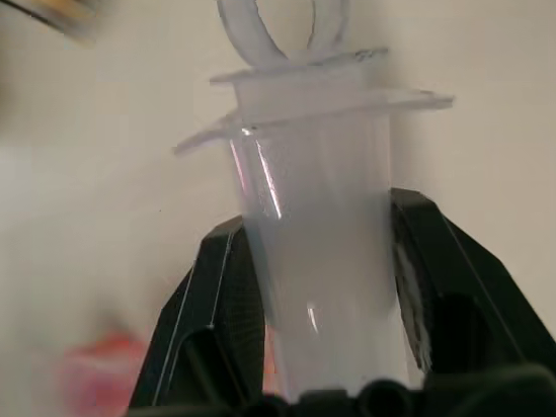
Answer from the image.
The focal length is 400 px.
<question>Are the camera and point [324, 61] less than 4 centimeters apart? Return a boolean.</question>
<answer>False</answer>
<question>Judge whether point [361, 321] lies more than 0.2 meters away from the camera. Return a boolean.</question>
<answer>False</answer>
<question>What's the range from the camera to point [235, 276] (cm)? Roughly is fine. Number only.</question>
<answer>8</answer>
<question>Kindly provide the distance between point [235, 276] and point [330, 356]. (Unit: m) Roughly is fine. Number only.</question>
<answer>0.04</answer>
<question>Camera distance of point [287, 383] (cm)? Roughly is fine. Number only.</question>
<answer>10</answer>
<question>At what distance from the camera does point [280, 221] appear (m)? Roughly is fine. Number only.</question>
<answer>0.08</answer>
